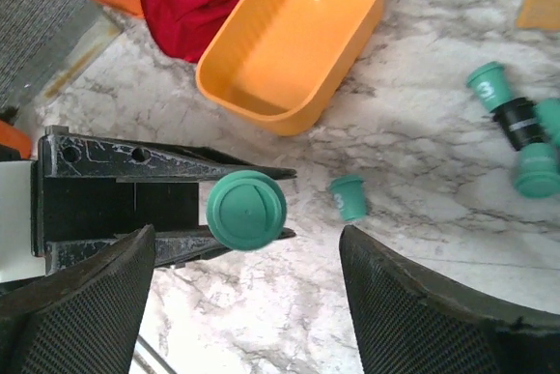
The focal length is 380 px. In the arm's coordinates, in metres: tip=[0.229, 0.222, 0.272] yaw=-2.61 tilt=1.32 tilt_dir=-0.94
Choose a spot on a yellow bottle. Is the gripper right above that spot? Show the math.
Yellow bottle: at (539, 14)
Spot straight below the gripper: (256, 251)
Offset right in the image: about 0.224 m
Offset up in the image: about 0.272 m
Image right, in the arm's axes = (cos(yaw), sin(yaw)) = (cos(-2.61), sin(-2.61)) = (-0.862, -0.507)
Image up, in the arm's axes = (-sin(yaw), cos(yaw)) = (0.507, -0.862)
Move = offset right * image right + offset up * image up = 0.224 * (-0.862, -0.507) + 0.272 * (0.507, -0.862) = (-0.055, -0.348) m
New position = tip + move = (0.229, 0.222) + (-0.055, -0.348) = (0.174, -0.126) m
Distance to move = sqrt((-0.055)^2 + (-0.348)^2) = 0.352 m
Lined up (within 0.02 m)? 0.352 >= 0.02, so no
